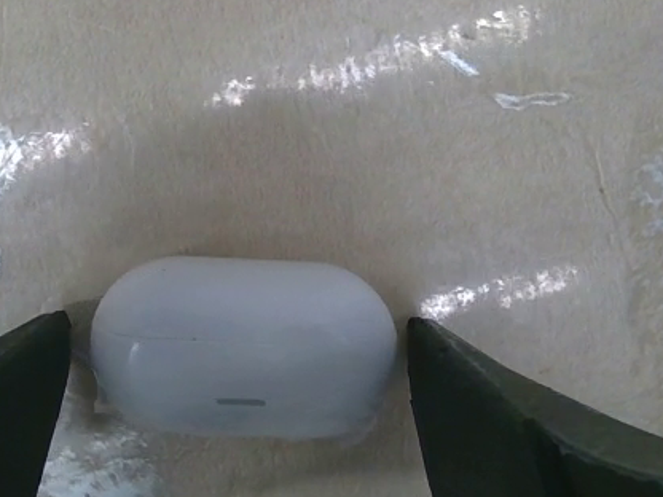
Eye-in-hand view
In the real world, the longest dimension of the charging case near (212, 348) is about 2.5 in.
The width of the charging case near (212, 348) is 1.5 in.
Relative to the camera, the charging case near (212, 348) sits at a depth of 5.0 in.
